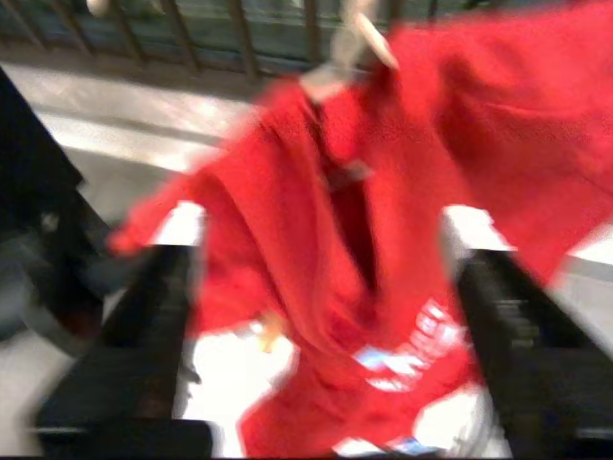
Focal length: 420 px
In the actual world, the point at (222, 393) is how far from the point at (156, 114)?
60.4 cm
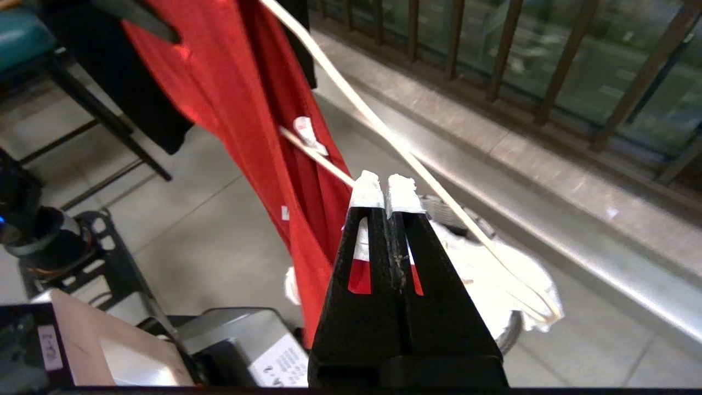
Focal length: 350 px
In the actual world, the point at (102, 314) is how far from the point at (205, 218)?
85.4 cm
